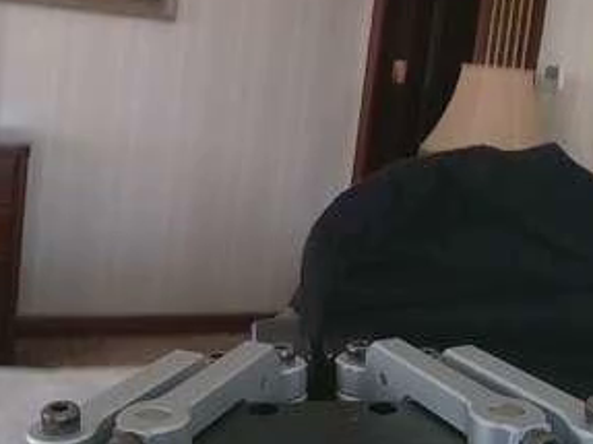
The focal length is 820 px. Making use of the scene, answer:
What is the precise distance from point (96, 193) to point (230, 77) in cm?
77.6

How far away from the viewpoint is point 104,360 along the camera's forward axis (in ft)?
10.839

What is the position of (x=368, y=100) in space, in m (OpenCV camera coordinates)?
(0.332, -0.569, 3.757)

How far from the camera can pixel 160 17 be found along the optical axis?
3.383 metres

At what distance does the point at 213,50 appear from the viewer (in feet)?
11.568

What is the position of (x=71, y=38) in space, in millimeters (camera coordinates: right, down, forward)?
(-925, -756, 3256)

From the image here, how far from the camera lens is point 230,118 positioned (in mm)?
3622

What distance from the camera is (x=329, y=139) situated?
3.854m

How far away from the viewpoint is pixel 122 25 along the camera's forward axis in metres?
3.335

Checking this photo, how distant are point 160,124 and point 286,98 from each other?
1.988 ft

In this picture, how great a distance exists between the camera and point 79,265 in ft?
11.388

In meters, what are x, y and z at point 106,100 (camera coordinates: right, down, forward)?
(-0.801, -0.516, 3.373)

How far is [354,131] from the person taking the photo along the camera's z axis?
3.893 m

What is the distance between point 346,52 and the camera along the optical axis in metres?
3.796
